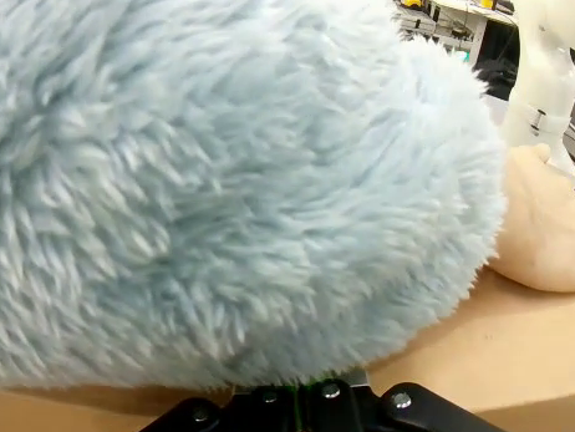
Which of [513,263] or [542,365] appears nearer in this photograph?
[542,365]

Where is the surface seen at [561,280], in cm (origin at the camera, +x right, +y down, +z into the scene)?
(14.3, 3.4, 20.3)

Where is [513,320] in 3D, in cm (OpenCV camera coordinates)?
(10.9, 5.0, 19.5)

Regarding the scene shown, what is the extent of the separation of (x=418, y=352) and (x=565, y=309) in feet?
0.318

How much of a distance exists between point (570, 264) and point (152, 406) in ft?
0.683

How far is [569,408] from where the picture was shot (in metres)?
0.173

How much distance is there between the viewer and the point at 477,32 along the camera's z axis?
2063 millimetres

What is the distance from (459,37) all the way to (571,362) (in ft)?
8.381

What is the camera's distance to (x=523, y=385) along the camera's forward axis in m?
0.166

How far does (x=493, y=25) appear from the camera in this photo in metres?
2.011

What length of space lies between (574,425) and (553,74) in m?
0.579

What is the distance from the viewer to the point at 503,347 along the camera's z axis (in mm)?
182

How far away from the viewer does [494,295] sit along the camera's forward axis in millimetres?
206

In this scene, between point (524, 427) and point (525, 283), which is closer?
point (524, 427)

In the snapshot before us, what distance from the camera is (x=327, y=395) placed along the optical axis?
10.7 cm

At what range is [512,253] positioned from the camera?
0.640 feet

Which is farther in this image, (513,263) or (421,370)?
(513,263)

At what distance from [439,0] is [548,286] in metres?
2.099

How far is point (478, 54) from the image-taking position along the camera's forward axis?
2.115 meters

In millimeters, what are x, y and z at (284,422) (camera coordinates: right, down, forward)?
(0, 46, 94)

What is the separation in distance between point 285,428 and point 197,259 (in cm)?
4.3
